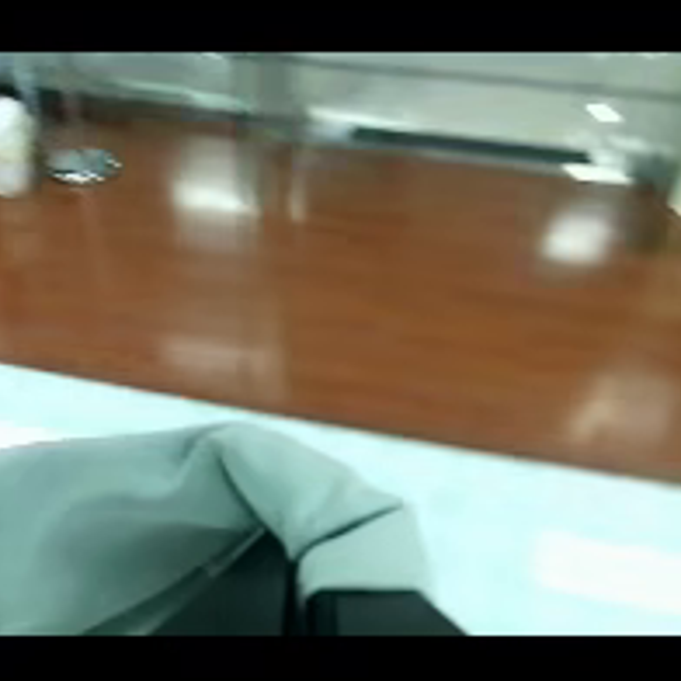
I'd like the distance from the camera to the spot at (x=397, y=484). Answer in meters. 0.871 meters
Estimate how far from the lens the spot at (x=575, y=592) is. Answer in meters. 0.773 meters
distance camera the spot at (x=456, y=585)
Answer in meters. 0.771 meters
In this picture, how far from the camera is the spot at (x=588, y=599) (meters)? 0.768 meters
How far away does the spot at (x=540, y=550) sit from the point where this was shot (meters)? 0.808 meters
